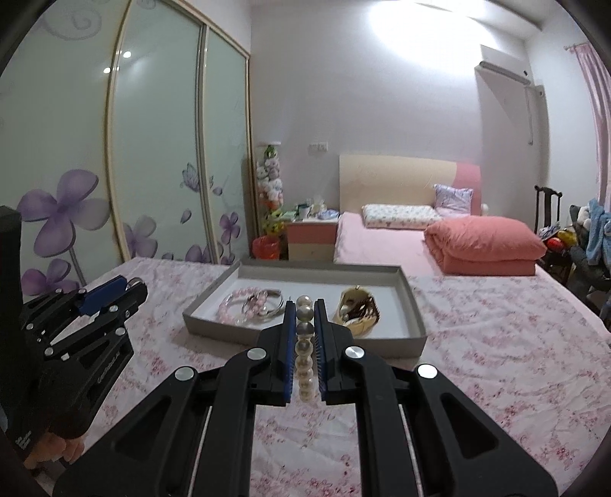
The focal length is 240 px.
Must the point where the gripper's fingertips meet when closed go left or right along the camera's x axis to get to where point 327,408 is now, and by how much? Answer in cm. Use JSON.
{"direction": "right", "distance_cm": 2.0}

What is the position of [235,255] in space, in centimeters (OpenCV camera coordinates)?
(-61.9, 6.4, 203.1)

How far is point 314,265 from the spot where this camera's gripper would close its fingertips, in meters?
0.322

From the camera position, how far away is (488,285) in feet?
1.224

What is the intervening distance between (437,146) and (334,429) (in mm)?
2400

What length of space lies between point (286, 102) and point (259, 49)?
0.774 m

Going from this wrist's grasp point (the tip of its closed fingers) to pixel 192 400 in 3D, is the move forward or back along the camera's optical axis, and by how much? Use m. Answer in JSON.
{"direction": "back", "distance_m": 0.072}

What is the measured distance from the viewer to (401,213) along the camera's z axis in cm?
181.5

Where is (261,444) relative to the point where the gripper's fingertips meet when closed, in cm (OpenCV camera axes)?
(-4.0, 13.8, 2.4)

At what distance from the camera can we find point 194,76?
1199 mm

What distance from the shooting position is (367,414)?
2.00 inches

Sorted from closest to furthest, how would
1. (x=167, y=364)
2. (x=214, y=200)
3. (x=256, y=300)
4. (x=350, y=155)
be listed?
(x=167, y=364)
(x=256, y=300)
(x=214, y=200)
(x=350, y=155)

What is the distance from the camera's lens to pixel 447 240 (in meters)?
1.051

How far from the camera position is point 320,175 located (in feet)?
7.180

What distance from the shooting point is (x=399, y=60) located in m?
1.638

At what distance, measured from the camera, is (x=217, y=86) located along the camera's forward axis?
146.7 cm

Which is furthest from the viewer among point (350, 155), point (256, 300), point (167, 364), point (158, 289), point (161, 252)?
point (350, 155)

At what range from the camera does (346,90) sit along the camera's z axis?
6.114 feet

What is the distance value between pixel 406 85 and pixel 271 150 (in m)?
1.486

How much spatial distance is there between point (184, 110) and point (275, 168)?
1.024m

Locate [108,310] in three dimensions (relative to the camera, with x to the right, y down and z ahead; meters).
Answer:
(-0.134, 0.042, 0.114)

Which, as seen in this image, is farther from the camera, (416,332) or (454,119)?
(454,119)

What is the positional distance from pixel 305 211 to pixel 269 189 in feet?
1.271

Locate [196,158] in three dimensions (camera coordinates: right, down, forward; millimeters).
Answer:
(-747, -619, 1414)

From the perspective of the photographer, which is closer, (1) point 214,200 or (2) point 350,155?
(1) point 214,200

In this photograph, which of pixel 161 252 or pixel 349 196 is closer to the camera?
pixel 161 252

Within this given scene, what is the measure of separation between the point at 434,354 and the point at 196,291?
41.8 cm
